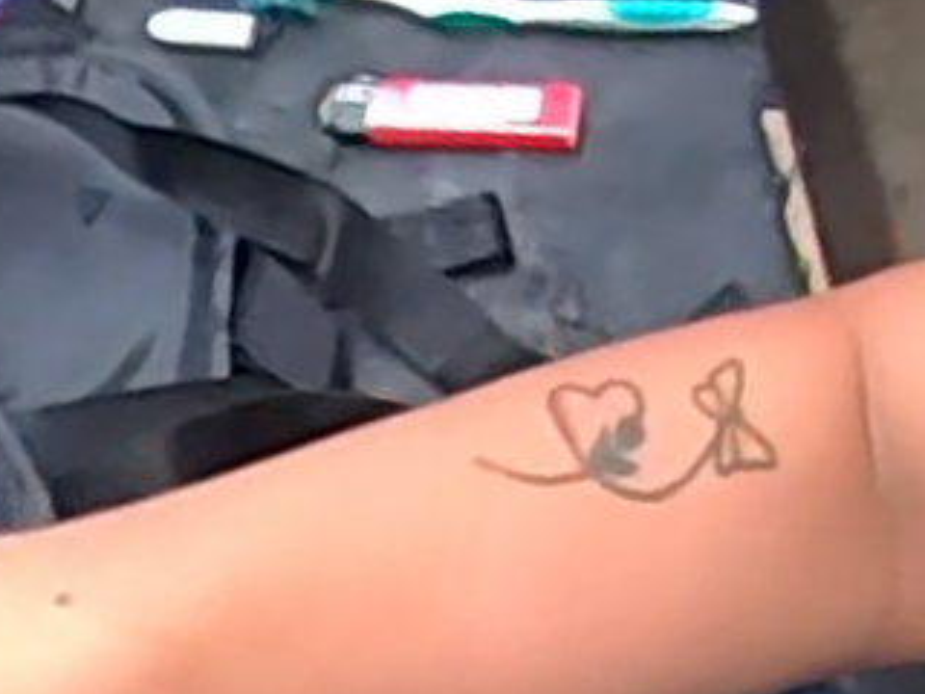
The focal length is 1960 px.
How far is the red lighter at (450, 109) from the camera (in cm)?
64.9
